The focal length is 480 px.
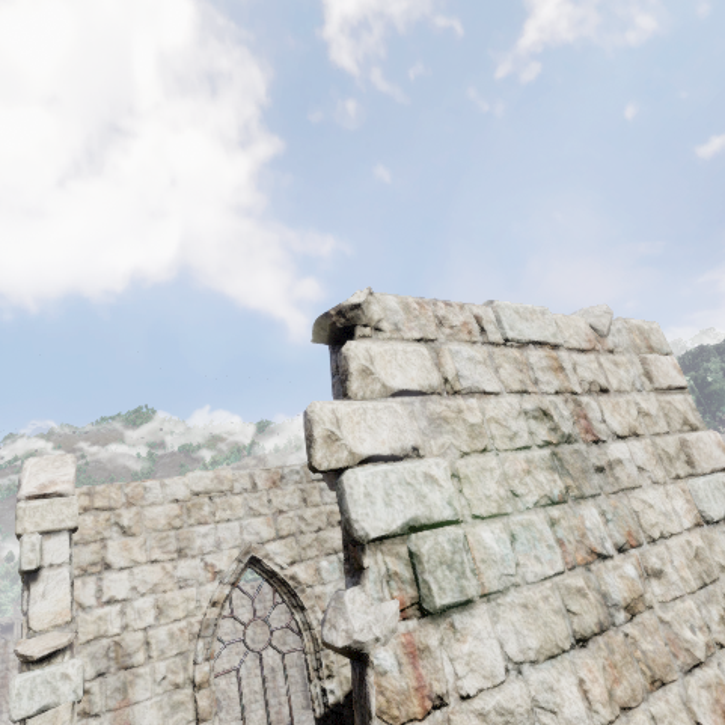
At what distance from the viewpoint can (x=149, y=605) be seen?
653cm

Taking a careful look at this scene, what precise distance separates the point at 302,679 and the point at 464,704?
98.7ft

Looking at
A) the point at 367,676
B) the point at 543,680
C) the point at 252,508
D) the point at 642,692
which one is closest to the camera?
the point at 367,676

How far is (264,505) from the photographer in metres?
7.99

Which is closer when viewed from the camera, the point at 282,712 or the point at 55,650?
the point at 55,650

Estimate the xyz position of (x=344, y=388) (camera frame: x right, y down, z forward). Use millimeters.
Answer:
(-117, 167, 2973)

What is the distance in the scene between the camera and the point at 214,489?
7646mm

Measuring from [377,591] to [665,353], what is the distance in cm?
448

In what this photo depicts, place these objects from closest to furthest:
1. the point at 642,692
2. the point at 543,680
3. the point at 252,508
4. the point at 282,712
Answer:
the point at 543,680, the point at 642,692, the point at 252,508, the point at 282,712

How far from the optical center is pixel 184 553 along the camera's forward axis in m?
7.03

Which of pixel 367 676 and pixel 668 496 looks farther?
pixel 668 496

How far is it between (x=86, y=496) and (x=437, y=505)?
596 centimetres

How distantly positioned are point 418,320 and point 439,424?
78 centimetres

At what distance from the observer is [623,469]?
402cm

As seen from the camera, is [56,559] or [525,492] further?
[56,559]

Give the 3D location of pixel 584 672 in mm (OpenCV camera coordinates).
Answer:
(1327, 1876, 2913)

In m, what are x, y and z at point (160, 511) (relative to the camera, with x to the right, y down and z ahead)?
(-3.06, 2.28, 7.10)

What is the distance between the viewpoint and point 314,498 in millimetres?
8525

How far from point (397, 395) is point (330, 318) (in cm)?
65

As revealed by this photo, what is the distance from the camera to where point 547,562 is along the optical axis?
3139 millimetres

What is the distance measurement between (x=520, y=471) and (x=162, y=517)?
5765mm

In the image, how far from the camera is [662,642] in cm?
339

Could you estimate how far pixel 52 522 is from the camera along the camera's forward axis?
5050 mm
